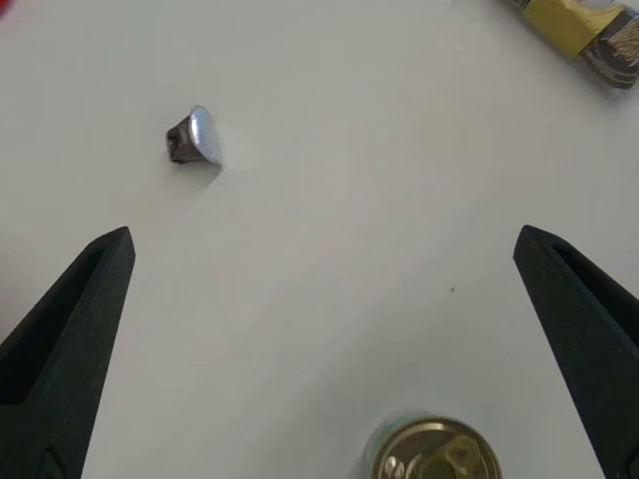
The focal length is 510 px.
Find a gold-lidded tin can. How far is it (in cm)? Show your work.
Pixel: (433, 469)
Opposite edges: (368, 474), (499, 469)
Apparent size = √((499 − 368)² + (474 − 469)²) = 131 px
Real size ≈ 6.6 cm
Depth = focal length × real size / apparent size = 510 × 6.6 / 131 = 25.7 cm
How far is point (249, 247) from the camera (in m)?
0.310
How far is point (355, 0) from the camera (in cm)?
33.2
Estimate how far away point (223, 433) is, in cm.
29.5
